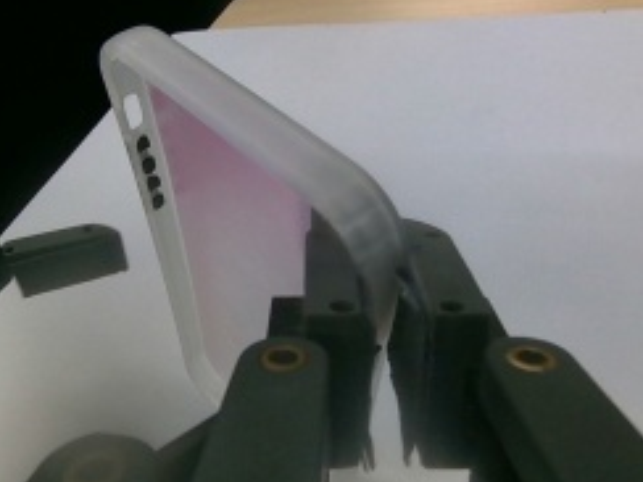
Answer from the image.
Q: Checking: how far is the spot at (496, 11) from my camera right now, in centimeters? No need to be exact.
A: 40 centimeters.
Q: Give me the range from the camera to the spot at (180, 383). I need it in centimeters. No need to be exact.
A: Roughly 29 centimeters from the viewpoint.
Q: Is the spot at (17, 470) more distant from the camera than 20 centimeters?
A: yes
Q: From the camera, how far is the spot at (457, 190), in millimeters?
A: Its depth is about 289 millimeters.
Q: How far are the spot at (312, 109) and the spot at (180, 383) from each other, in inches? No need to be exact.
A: Roughly 8 inches in a straight line.
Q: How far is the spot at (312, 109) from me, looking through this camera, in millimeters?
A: The depth is 384 millimeters.
